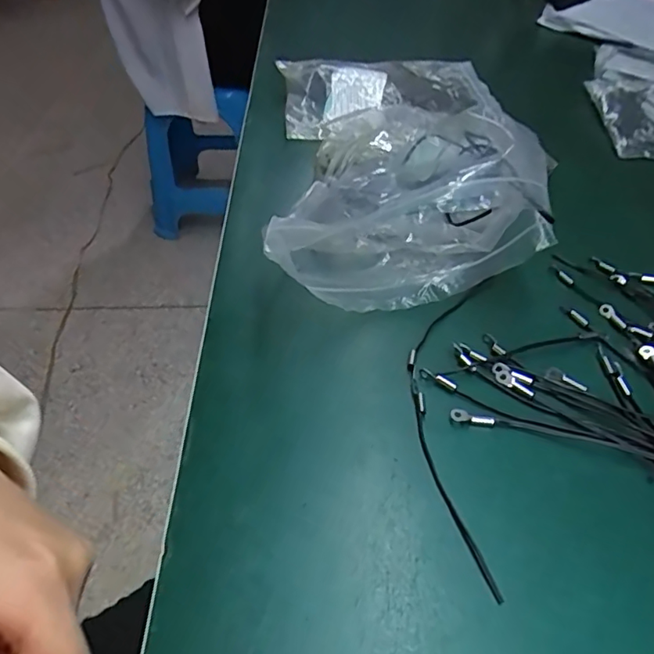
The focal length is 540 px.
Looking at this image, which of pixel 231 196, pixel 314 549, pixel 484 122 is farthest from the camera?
pixel 231 196

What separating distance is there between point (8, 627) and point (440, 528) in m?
0.180

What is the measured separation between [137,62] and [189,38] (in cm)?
14.9

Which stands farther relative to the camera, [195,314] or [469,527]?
[195,314]

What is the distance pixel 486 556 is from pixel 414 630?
4.8 cm

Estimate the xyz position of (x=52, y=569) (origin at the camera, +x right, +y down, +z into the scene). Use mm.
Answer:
(-93, 82, 183)

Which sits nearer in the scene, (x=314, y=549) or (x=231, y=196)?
(x=314, y=549)

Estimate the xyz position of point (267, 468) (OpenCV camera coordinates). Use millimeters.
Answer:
(-32, 76, 289)

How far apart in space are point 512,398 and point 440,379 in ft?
0.140

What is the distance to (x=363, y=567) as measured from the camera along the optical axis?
0.252 meters

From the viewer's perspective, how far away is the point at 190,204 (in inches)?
61.53

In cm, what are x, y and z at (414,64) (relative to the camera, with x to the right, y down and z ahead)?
(9.8, -29.6, 60.8)

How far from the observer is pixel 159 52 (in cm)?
121.6

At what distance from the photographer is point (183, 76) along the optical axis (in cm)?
124.8

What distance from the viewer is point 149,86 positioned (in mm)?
1274

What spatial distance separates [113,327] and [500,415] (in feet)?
4.113

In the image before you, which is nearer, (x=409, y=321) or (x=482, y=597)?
(x=482, y=597)

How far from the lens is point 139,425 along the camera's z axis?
116.4 centimetres

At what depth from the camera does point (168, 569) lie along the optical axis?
24.8cm

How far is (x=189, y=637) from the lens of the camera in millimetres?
229

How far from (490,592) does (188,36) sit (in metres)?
1.274

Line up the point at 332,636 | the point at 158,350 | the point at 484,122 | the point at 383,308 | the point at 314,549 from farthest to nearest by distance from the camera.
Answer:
the point at 158,350
the point at 383,308
the point at 484,122
the point at 314,549
the point at 332,636

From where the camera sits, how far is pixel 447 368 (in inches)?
12.92
